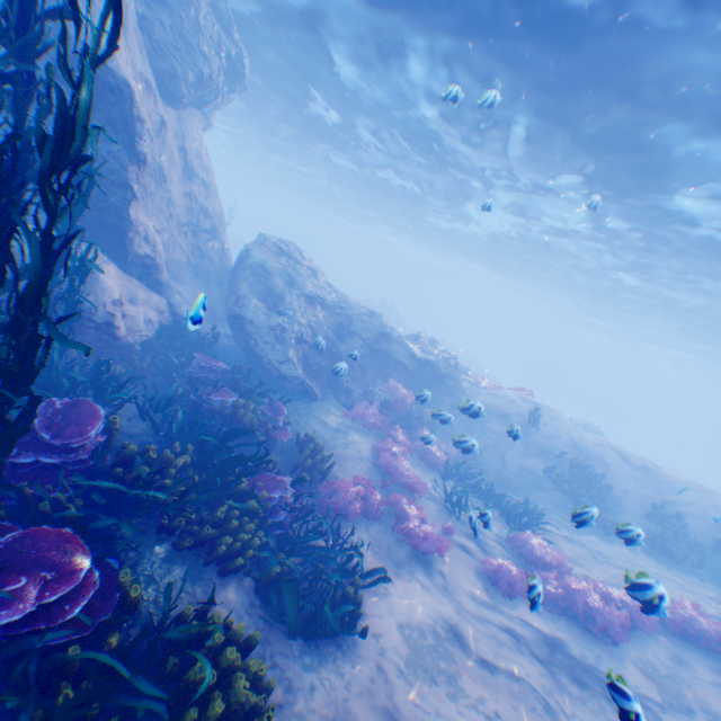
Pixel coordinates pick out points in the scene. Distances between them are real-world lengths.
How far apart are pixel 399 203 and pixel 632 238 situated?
60.0 ft

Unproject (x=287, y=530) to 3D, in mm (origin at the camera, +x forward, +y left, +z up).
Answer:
(7387, 1489, -3474)

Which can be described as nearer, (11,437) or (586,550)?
(11,437)

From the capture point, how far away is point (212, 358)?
980cm

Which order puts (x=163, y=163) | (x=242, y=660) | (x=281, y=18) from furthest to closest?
(x=281, y=18), (x=163, y=163), (x=242, y=660)

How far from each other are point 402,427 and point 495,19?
484 inches

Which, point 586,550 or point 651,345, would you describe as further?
point 651,345

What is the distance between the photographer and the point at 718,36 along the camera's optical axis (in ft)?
24.5

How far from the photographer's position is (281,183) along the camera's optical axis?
46.8 meters

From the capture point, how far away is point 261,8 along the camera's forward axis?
1307cm

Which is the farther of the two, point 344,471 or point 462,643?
point 344,471

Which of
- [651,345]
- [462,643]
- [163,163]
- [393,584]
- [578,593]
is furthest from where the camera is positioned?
[651,345]

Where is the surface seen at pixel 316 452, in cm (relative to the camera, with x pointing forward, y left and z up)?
(926, 114, -236)

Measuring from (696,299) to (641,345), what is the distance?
3187 centimetres

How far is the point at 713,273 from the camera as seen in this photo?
18312mm

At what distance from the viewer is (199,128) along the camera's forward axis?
1440 centimetres

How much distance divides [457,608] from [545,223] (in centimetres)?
2132

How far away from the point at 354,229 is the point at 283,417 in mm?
55008

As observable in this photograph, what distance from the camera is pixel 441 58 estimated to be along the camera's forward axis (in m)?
11.6

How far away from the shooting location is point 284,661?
17.4ft

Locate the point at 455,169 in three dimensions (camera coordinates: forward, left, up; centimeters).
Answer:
(1948, -515, 1032)

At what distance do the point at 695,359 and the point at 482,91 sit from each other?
4826cm

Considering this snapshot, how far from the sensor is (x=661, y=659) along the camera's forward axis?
7.77 metres
